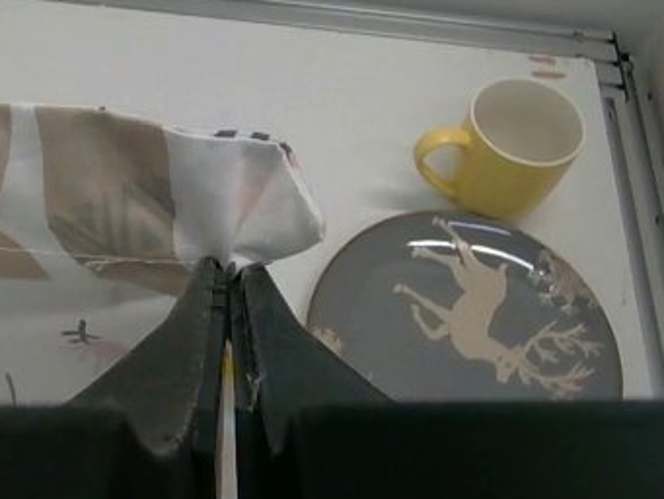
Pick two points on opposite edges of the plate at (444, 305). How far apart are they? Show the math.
Physical size ≈ 20.4 cm
Edges: (310, 306), (600, 306)
Apparent size = 600 − 310 = 290 px
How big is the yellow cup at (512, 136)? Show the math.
Physical size ≈ 10.9 cm
Edges: (452, 197), (557, 92)
Apparent size = √((557 − 452)² + (197 − 92)²) = 148 px
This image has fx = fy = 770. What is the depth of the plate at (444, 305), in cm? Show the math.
Depth = focal length × physical size ÷ apparent size = 770 × 20.4 ÷ 290 = 54.2 cm
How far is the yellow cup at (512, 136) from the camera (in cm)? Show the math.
Depth = focal length × physical size ÷ apparent size = 770 × 10.9 ÷ 148 = 56.7 cm
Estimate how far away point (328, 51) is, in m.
0.699
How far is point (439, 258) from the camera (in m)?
0.562
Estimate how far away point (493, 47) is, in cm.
72.8
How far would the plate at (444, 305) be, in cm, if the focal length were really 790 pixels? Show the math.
Depth = focal length × physical size ÷ apparent size = 790 × 20.4 ÷ 290 = 55.6 cm
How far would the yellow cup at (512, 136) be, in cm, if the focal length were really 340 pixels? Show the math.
Depth = focal length × physical size ÷ apparent size = 340 × 10.9 ÷ 148 = 25.0 cm
